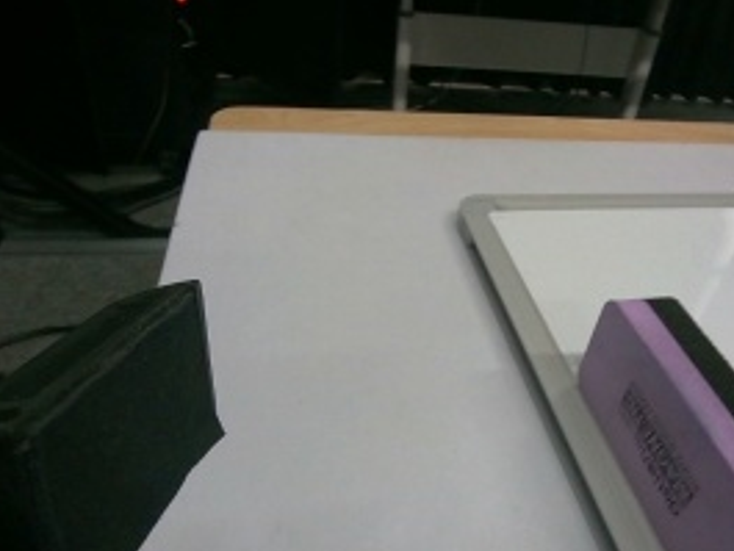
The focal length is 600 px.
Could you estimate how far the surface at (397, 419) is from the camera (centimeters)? 24.9
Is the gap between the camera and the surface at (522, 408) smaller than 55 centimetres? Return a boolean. True
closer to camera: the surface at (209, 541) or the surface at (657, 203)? surface at (209, 541)
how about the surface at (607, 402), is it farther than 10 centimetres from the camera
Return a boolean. True
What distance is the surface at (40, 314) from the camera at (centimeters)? 127.9
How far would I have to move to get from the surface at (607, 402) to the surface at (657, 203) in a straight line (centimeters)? 21.0
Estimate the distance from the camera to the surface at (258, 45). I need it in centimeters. 182.9
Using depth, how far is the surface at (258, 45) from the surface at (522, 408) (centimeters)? 177.9
